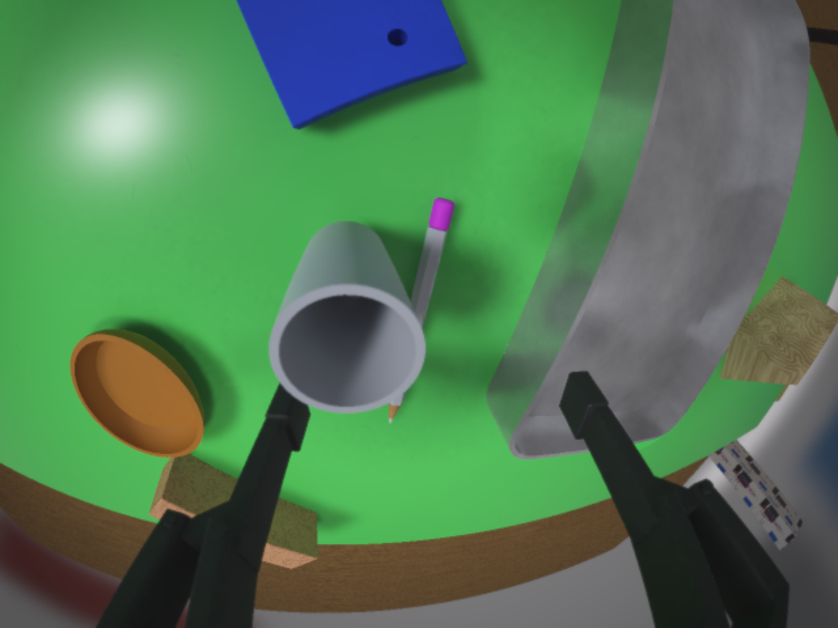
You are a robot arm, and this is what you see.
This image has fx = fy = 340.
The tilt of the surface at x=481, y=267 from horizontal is 0°.
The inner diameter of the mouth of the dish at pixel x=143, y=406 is 8.1 cm.
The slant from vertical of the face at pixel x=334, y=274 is 1°.
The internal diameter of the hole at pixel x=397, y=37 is 0.7 cm.
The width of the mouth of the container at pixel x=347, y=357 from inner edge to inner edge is 3.4 cm.
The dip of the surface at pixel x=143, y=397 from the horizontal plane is 0°.
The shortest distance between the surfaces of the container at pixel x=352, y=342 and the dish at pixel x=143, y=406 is 7.6 cm.
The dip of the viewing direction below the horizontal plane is 58°.
